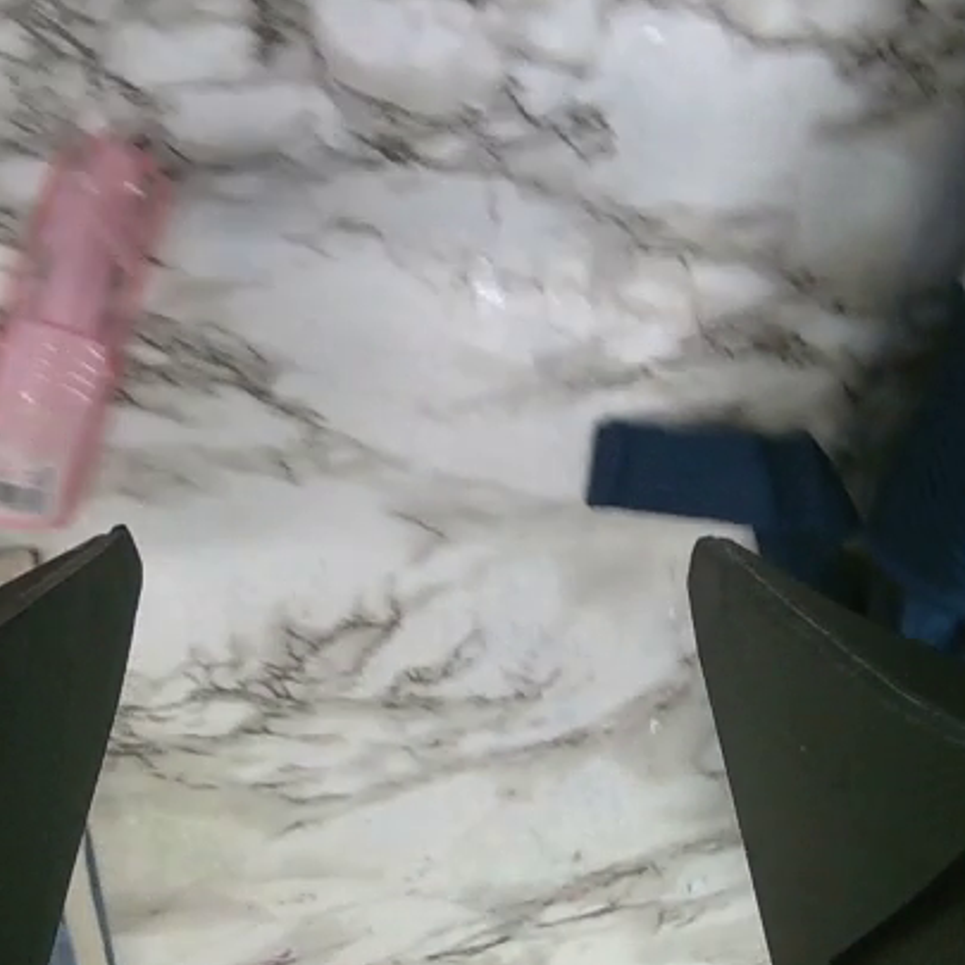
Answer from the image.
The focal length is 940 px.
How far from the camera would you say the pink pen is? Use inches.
7.6 inches
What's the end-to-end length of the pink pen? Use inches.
3.3 inches
